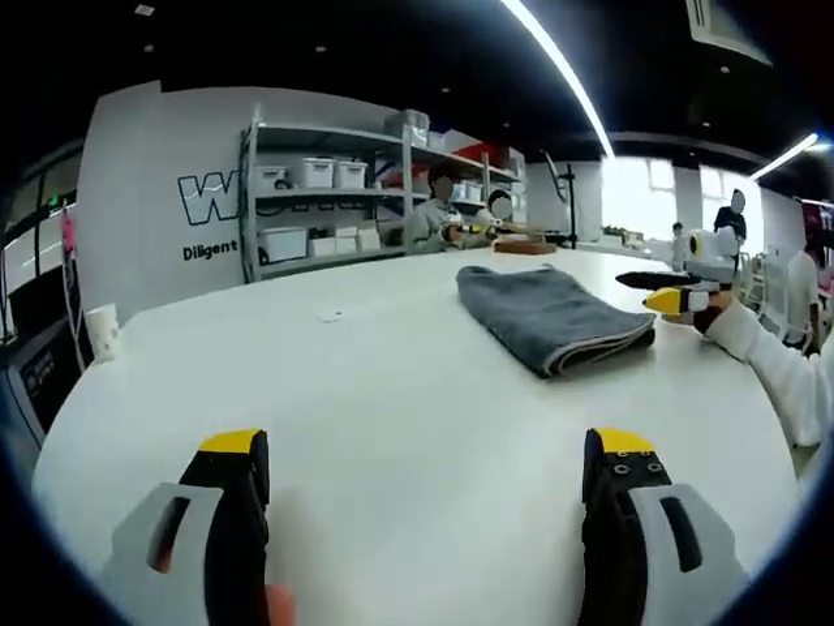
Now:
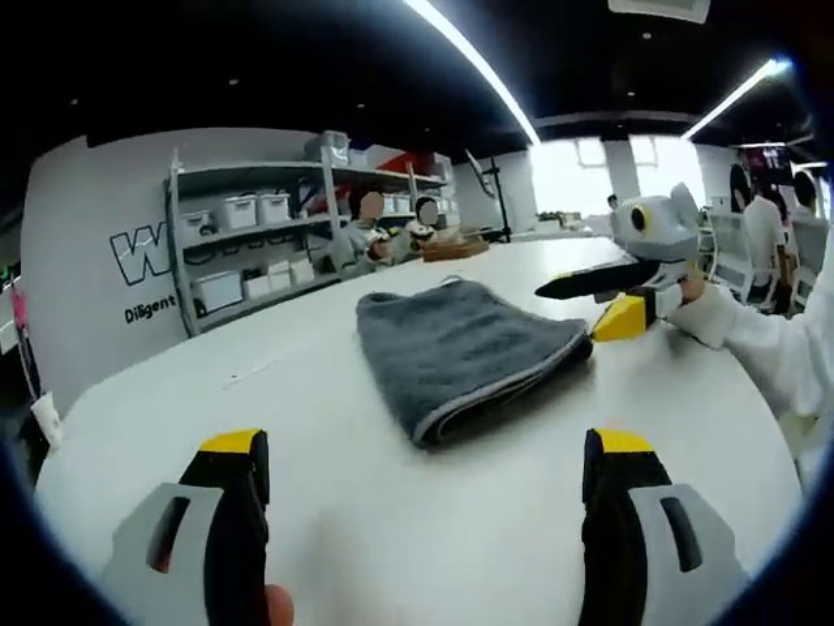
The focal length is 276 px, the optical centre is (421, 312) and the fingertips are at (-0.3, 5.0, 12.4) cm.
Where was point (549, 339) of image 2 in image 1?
[627, 322]
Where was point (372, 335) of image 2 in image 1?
[478, 298]
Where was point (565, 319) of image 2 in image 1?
[638, 313]
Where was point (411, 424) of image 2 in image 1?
[538, 358]
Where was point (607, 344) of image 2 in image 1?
[663, 341]
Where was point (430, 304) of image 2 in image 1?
[529, 282]
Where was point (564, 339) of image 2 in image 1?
[639, 323]
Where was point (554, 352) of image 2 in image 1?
[633, 329]
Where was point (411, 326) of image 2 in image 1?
[516, 295]
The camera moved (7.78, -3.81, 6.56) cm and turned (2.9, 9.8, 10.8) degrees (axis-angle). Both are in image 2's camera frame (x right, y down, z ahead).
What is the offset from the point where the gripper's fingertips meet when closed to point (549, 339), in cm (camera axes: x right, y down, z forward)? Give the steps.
Match in image 1: (627, 322)
Lens distortion: too large to triangulate
Depth by eye ≈ 21.9 cm
Right of the camera ≈ 11.0 cm
Down from the camera ≈ 2.4 cm
From the fingertips = (right, down, depth) - fingertips = (11.0, 2.4, 21.9) - (-0.3, 5.0, 12.4) = (11.3, -2.6, 9.5) cm
Between the fingers? no
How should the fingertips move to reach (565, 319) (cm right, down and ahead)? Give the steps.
Match in image 1: (638, 313)
Lens distortion: too large to triangulate
Depth by eye ≈ 24.0 cm
Right of the camera ≈ 13.8 cm
Down from the camera ≈ 0.8 cm
From the fingertips = (right, down, depth) - fingertips = (13.8, 0.8, 24.0) - (-0.3, 5.0, 12.4) = (14.1, -4.2, 11.6) cm
Between the fingers? no
